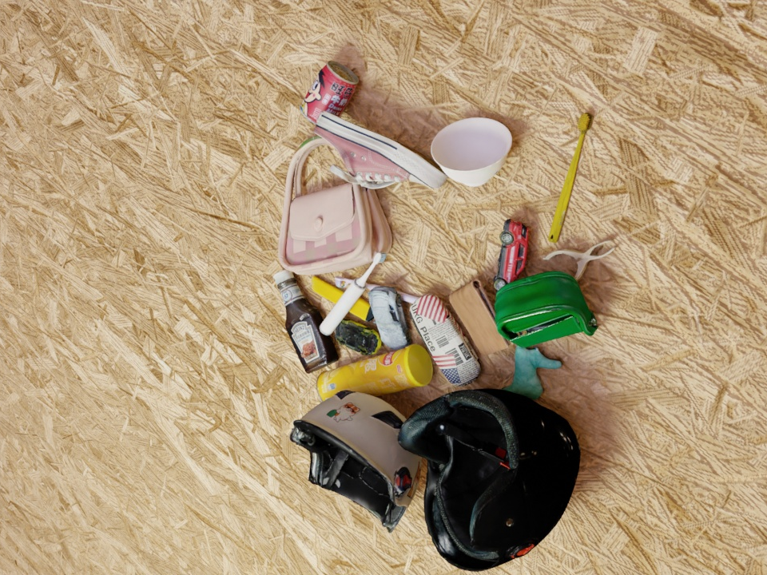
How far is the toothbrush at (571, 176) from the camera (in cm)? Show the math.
Edge pixels: (587, 112), (550, 242)
True span parallel to the image plane ≈ 19.4 cm
Apparent span = sqrt((587 - 550)^2 + (242 - 112)^2) = 135 px
Focal length ≈ 730 px
Distance from the camera = focal length * true span / apparent span = 730 * 19.4 / 135 = 104.9 cm
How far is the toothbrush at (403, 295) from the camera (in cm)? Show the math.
Edge pixels: (334, 280), (418, 300)
True span parallel to the image plane ≈ 14.8 cm
Apparent span = sqrt((418 - 334)^2 + (300 - 280)^2) = 86 px
Distance from the camera = focal length * true span / apparent span = 730 * 14.8 / 86 = 125.6 cm
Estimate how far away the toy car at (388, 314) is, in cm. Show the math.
Edge pixels: (380, 286), (398, 349)
True span parallel to the image plane ≈ 11.2 cm
Apparent span = sqrt((398 - 380)^2 + (349 - 286)^2) = 66 px
Distance from the camera = focal length * true span / apparent span = 730 * 11.2 / 66 = 123.9 cm
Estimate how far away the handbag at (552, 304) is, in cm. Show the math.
Edge pixels: (494, 319), (586, 301)
True span parallel to the image plane ≈ 13.5 cm
Apparent span = sqrt((586 - 494)^2 + (319 - 301)^2) = 94 px
Distance from the camera = focal length * true span / apparent span = 730 * 13.5 / 94 = 104.8 cm
